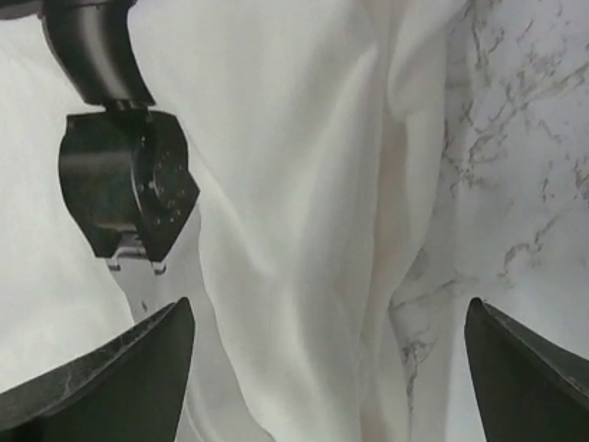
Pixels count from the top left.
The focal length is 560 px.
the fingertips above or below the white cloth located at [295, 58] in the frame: Below.
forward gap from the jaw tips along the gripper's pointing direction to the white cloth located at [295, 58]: 49 mm.
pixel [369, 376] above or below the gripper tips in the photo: Below.
